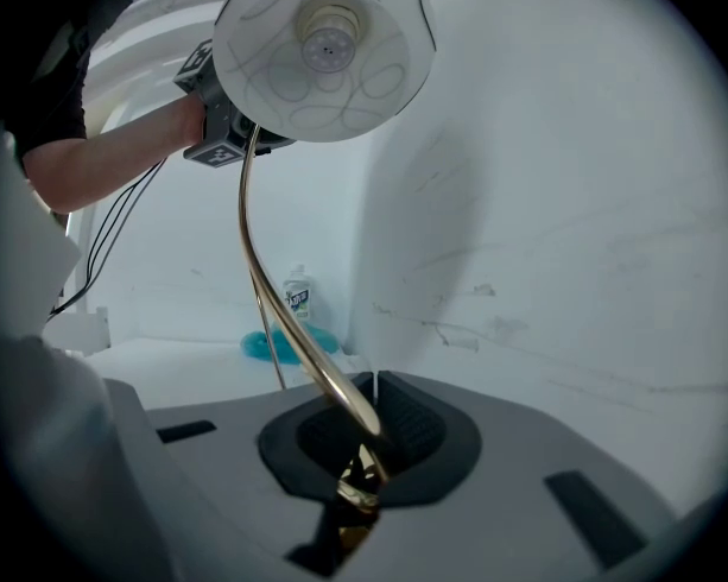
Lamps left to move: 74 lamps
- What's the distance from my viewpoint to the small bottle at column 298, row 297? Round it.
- 16 inches
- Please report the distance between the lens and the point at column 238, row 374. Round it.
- 10 inches
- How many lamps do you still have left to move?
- There are 74 lamps left to move.
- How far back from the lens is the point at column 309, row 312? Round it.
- 16 inches
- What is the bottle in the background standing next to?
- The bottle is next to a bright teal-blue object on the white surface.
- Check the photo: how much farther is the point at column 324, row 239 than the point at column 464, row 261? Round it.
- 13 inches
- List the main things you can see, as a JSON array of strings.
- ["lamp with a white shade", "curved gold-coloured stem", "bottle", "teal-blue object", "person's arm", "dark handheld device", "black cables", "white wall", "grey and black gripper"]
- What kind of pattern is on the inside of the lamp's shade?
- The shade has a pattern of looping, swirling lines.
